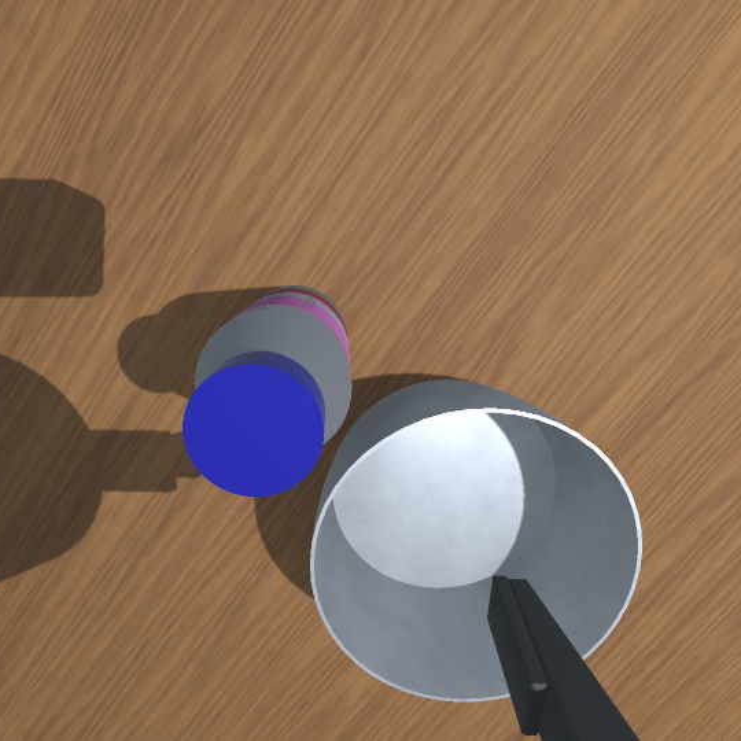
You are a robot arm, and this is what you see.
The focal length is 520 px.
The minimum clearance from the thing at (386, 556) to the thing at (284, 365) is 1.6 centimetres.
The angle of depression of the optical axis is 76 deg.
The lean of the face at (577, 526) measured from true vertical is 8 deg.
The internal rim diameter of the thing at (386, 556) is 11.1 centimetres.
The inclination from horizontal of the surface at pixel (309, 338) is 69 deg.
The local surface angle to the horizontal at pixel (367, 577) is 80 deg.
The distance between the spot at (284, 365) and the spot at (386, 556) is 15.9 centimetres.
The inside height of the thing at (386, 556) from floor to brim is 5.6 centimetres.
